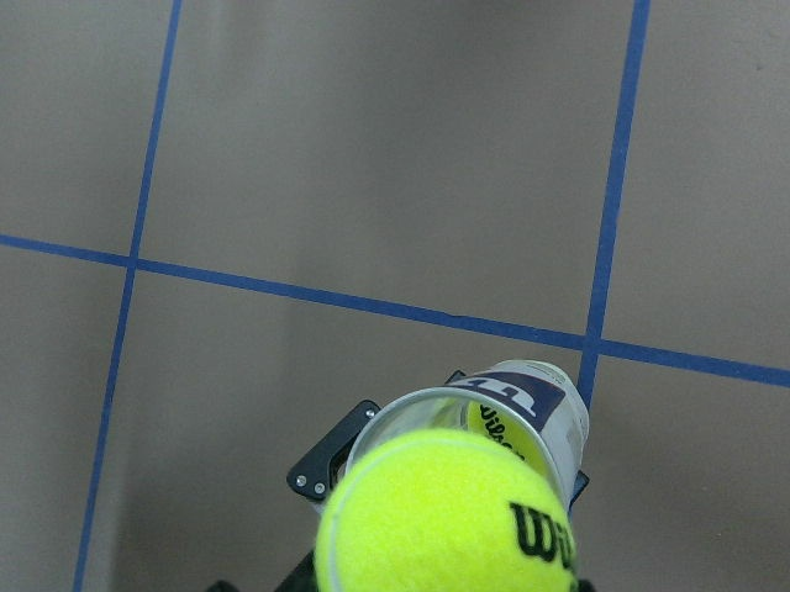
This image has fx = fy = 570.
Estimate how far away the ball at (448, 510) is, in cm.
12.9
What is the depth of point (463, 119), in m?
0.416
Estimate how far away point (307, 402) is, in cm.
44.7
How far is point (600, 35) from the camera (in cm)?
38.5
